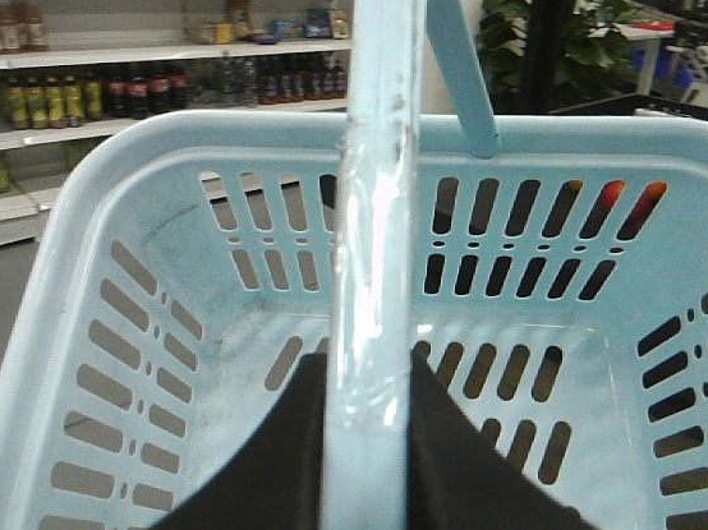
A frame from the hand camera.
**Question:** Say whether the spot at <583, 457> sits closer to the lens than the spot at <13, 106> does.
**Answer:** yep

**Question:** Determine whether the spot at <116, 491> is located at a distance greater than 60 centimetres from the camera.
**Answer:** nope

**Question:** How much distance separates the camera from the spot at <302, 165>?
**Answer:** approximately 25.3 centimetres

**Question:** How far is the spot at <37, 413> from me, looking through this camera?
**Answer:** approximately 21.4 centimetres

